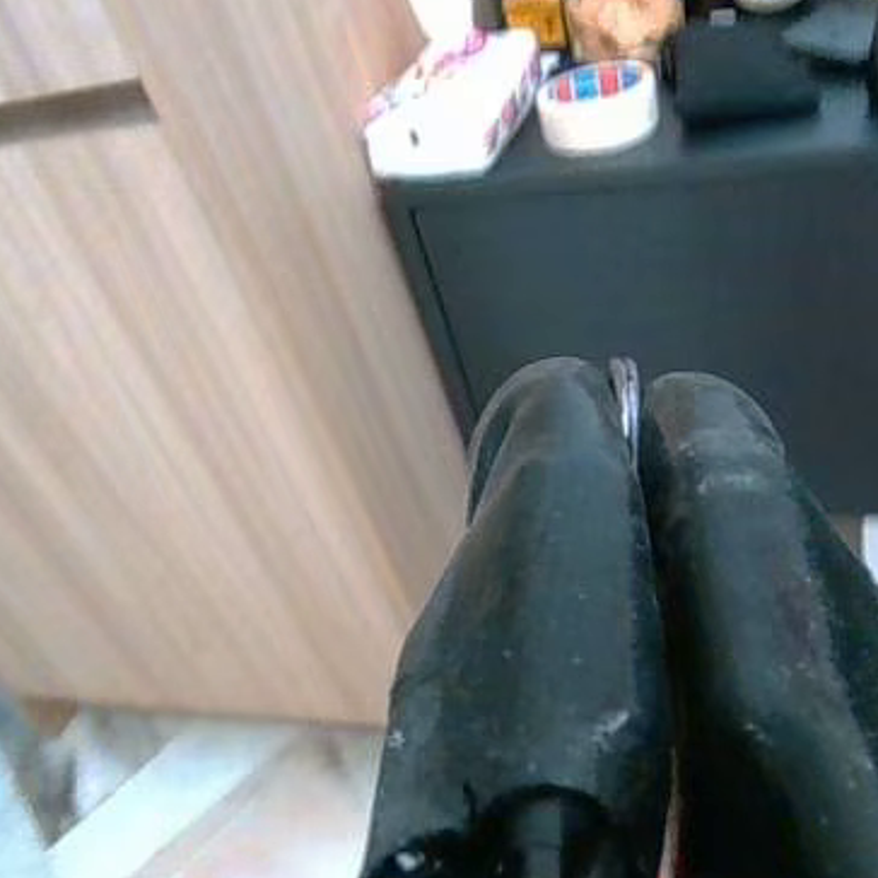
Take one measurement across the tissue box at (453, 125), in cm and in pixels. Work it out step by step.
Real size ≈ 8.9 cm
Opposite edges: (449, 50), (457, 176)
Size in pixels = sqrt((457 - 449)^2 + (176 - 50)^2) = 126 px
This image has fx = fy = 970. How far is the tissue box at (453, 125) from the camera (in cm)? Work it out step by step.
Depth = focal length * real size / size in pixels = 970 * 8.9 / 126 = 68.5 cm
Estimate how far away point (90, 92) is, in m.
0.523
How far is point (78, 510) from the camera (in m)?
0.791
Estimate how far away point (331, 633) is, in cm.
82.2
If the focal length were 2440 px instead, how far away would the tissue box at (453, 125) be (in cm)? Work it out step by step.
Depth = focal length * real size / size in pixels = 2440 * 8.9 / 126 = 172.3 cm
